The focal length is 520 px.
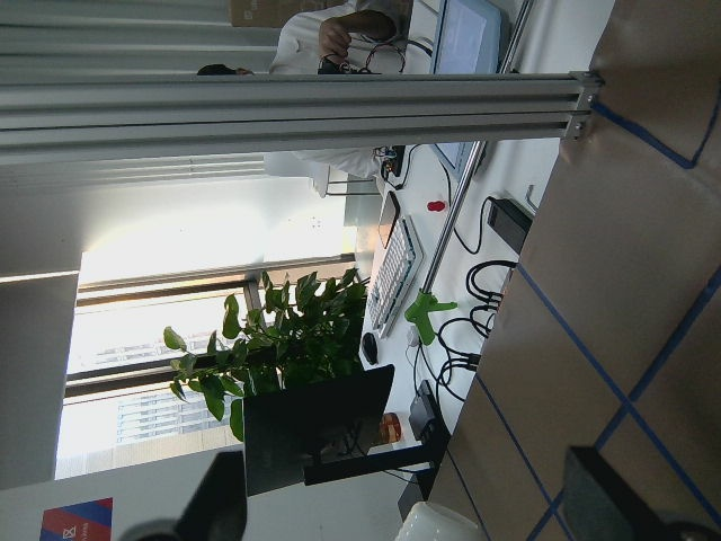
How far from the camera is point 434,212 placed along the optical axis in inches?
44.82

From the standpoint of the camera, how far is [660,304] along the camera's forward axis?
50.2cm

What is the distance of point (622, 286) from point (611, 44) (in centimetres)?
24.4

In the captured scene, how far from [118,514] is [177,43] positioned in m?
2.516

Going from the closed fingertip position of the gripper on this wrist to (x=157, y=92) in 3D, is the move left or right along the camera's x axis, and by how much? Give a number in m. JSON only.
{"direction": "left", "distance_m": 0.176}

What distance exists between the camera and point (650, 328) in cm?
51.7

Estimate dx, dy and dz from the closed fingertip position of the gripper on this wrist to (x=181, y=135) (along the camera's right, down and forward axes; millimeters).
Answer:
(-164, -171, 281)

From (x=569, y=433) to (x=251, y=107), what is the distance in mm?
538

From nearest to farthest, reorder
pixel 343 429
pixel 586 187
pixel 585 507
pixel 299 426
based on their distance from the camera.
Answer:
pixel 585 507, pixel 586 187, pixel 299 426, pixel 343 429

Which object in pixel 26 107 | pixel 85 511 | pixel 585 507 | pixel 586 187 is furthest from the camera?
pixel 85 511

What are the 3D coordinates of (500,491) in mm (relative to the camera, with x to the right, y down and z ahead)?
(222, 356, 843)

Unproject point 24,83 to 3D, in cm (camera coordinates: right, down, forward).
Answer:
(-25.5, -14.1, 39.3)

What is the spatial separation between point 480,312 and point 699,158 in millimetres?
528

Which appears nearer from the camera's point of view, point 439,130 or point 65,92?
point 65,92

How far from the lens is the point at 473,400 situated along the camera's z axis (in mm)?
896

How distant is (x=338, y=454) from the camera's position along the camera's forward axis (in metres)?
1.256

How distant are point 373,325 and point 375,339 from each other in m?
0.128

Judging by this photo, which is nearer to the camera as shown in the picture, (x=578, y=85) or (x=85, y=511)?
(x=578, y=85)

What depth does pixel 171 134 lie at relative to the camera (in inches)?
17.24

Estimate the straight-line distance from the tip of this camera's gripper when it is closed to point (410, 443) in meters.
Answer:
1.329

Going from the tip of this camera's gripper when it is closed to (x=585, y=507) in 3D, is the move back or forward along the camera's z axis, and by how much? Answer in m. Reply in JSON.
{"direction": "back", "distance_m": 0.029}

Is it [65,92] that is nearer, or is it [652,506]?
[65,92]

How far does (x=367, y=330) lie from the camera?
5.652 ft

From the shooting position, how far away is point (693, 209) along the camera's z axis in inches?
17.96

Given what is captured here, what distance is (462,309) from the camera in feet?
3.459

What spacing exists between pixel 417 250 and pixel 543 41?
0.569 meters

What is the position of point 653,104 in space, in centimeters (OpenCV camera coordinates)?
(26.9, -15.3, 48.2)
